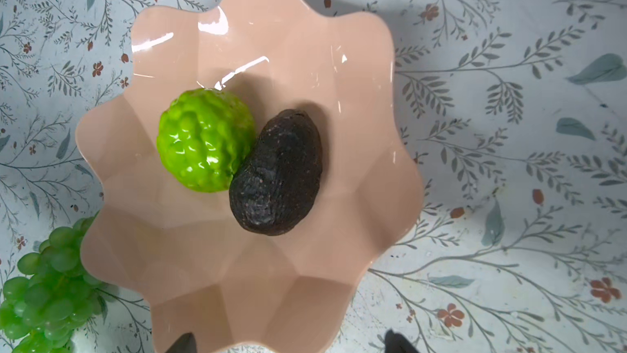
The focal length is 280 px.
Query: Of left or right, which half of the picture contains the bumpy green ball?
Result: left
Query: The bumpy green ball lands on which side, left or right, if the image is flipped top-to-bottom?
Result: left
